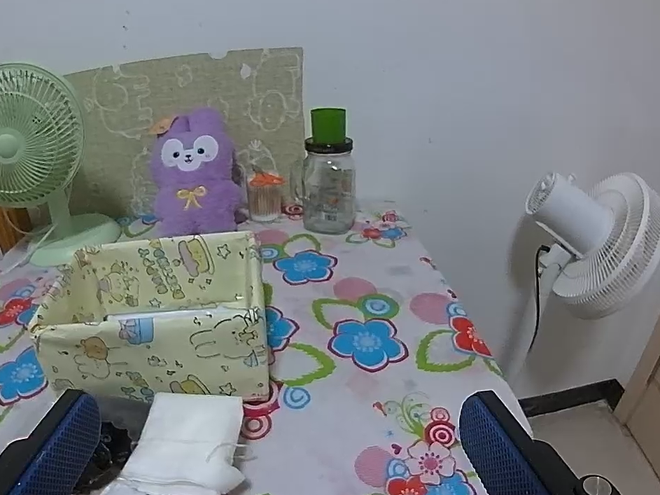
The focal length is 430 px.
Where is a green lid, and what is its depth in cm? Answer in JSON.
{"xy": [328, 126], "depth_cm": 59.3}
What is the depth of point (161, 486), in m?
0.249
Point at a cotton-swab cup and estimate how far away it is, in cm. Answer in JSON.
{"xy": [264, 194], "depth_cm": 69.0}
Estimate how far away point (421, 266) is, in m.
0.564
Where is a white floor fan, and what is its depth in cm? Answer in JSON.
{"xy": [599, 246], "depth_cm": 60.2}
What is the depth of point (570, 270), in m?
0.660
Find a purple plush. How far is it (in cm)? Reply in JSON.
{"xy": [191, 173], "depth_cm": 63.6}
